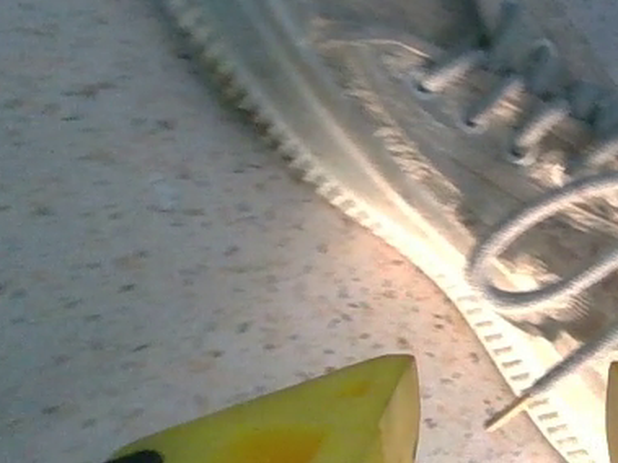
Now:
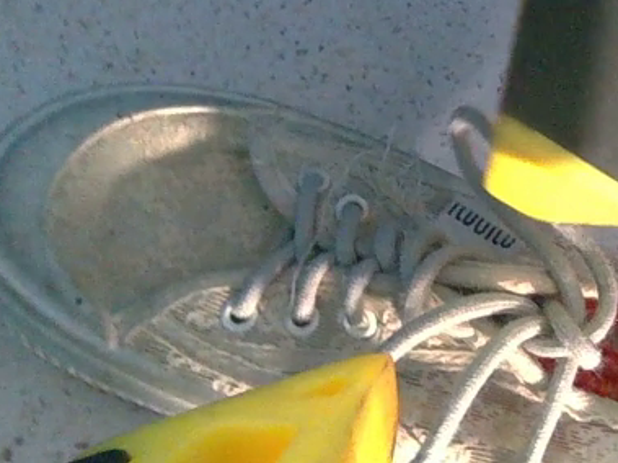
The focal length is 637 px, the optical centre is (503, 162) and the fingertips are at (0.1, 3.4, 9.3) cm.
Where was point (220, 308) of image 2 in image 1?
[410, 68]
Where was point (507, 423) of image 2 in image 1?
[609, 294]
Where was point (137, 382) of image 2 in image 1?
[304, 91]
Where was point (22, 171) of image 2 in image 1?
out of view
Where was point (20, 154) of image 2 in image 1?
out of view
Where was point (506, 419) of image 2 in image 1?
[609, 291]
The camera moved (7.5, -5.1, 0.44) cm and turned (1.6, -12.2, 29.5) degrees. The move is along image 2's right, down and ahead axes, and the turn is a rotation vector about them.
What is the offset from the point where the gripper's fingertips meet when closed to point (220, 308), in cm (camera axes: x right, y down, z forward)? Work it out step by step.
Match in image 1: (410, 68)
Lens distortion: small
Corrected for the turn = (410, 68) rotated by (-1.6, 12.2, -29.5) degrees = (511, 110)
Shift in x = 511 - 220 = 291 px
Pixels from centre = 511 - 503 = 8 px
Depth = (focal length * move right - pixels from centre * move ahead) / shift = (637 * 7.5 - 8 * 0.44) / 291 = (4777.5 - 3.52) / 291 = 4773.98 / 291 = 16.4 cm
Right of the camera = (x - centre x) * depth / focal length = (220 - 503) * 16.4 / 637 = -7.3 cm
Down from the camera = (y - centre y) * depth / focal length = (308 - 162) * 16.4 / 637 = 3.8 cm
Offset = (right, down, depth) - fingertips = (-7.3, 3.8, 16.4) - (0.1, 3.4, 9.3) = (-7.4, 0.4, 7.1) cm
Between the fingers? no
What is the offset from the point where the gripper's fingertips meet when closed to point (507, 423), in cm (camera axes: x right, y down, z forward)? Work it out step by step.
Match in image 1: (609, 294)
Lens distortion: small
Corrected for the turn = (609, 294) rotated by (-1.6, 12.2, -29.5) degrees = (812, 211)
Shift in x = 812 - 507 = 305 px
Pixels from centre = 812 - 503 = 309 px
Depth = (focal length * move right - pixels from centre * move ahead) / shift = (637 * 7.5 - 309 * 0.44) / 305 = (4777.5 - 135.96) / 305 = 4641.54 / 305 = 15.2 cm
Right of the camera = (x - centre x) * depth / focal length = (507 - 503) * 15.2 / 637 = 0.1 cm
Down from the camera = (y - centre y) * depth / focal length = (423 - 162) * 15.2 / 637 = 6.2 cm
Offset = (right, down, depth) - fingertips = (0.1, 6.2, 15.2) - (0.1, 3.4, 9.3) = (0.0, 2.8, 5.9) cm
Between the fingers? no
